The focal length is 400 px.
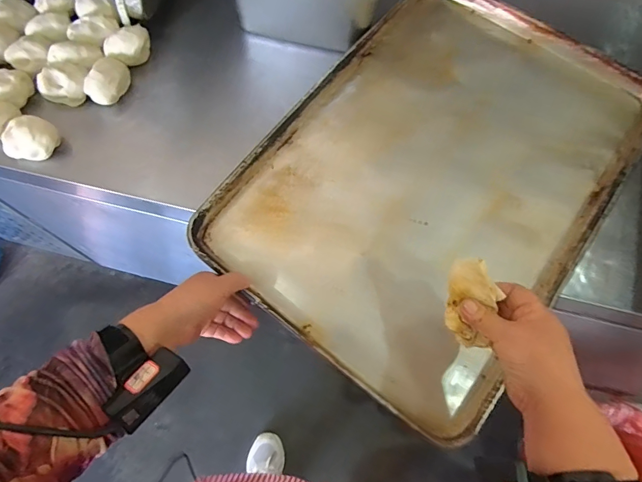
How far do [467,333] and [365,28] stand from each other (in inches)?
18.52

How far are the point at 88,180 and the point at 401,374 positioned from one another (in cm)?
53.0

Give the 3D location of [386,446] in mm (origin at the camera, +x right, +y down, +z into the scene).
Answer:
(184, 588, 1180)

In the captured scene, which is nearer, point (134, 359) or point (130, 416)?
point (130, 416)

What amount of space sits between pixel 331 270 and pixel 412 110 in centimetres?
26.8

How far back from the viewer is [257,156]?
0.542 meters

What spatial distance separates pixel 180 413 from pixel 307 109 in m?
0.971

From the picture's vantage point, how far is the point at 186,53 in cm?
67.7

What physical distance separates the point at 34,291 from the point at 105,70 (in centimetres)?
102.6

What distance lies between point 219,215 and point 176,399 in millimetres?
841

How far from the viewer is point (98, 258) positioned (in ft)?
3.747

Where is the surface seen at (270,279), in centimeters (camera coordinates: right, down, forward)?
(-6.4, 4.9, 50.4)

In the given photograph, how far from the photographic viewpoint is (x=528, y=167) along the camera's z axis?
582mm

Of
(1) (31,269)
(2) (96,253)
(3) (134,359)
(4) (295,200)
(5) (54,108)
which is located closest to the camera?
(3) (134,359)

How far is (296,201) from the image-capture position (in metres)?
0.541

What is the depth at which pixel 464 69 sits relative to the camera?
63.5 cm

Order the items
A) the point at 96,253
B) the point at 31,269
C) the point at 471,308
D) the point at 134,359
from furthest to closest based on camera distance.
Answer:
1. the point at 31,269
2. the point at 96,253
3. the point at 471,308
4. the point at 134,359

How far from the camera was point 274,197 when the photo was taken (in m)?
0.542

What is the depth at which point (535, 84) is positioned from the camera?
0.631 metres

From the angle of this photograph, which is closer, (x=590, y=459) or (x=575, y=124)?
(x=590, y=459)

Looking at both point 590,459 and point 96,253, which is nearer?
point 590,459

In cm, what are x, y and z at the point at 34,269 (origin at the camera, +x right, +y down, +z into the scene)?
(-95.1, 9.6, 127.8)

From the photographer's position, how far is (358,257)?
0.522 meters
